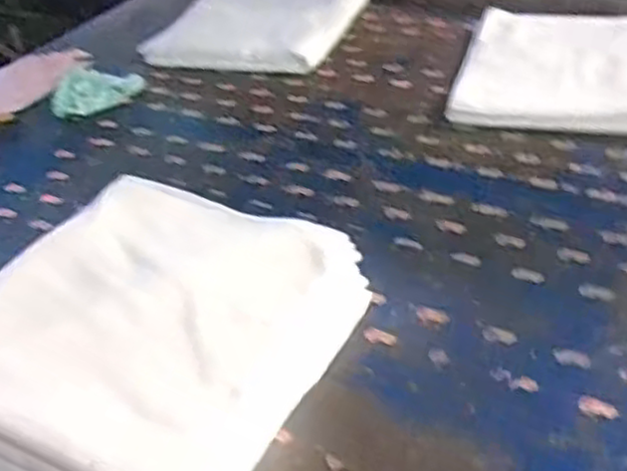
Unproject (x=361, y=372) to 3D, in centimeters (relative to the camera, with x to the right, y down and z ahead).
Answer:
(5.1, 14.3, 77.1)

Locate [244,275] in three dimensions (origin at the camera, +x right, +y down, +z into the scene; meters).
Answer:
(-0.078, 0.045, 0.838)

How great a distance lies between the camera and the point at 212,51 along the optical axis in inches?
56.47

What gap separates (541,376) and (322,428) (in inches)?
8.79

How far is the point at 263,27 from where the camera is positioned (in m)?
1.494

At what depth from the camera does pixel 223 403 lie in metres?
0.728

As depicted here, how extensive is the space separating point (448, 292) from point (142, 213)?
0.382 metres

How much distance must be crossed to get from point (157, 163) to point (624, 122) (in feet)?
2.359

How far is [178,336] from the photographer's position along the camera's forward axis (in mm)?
772

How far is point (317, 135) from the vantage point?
118.7cm

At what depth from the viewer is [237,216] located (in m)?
0.903

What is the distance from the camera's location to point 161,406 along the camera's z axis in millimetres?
707

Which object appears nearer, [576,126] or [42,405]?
[42,405]

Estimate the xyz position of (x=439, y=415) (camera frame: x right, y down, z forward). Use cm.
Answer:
(12.1, 17.3, 70.6)

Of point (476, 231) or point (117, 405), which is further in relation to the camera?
point (476, 231)

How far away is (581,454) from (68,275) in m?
0.561

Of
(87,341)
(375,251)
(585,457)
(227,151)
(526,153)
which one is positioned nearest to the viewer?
(585,457)

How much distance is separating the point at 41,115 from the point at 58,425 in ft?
2.773

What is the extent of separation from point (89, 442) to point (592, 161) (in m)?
0.737

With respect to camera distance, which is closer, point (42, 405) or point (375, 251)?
point (42, 405)

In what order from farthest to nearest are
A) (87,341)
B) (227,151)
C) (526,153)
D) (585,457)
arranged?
(227,151), (526,153), (87,341), (585,457)

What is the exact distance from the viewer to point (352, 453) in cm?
69.1

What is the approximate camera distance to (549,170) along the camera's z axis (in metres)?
1.002
